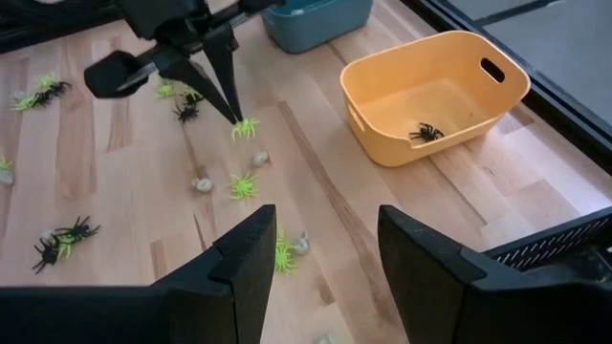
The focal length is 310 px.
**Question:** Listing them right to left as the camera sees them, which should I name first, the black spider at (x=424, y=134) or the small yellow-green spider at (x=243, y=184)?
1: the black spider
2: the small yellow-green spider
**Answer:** 1

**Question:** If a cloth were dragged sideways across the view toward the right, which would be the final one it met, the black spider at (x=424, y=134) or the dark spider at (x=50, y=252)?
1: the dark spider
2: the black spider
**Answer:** 2

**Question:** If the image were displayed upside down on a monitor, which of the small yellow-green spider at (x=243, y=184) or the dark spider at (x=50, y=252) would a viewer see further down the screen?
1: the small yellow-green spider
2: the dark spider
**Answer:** 1

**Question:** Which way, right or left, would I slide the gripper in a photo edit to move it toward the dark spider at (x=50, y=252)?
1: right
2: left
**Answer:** 2

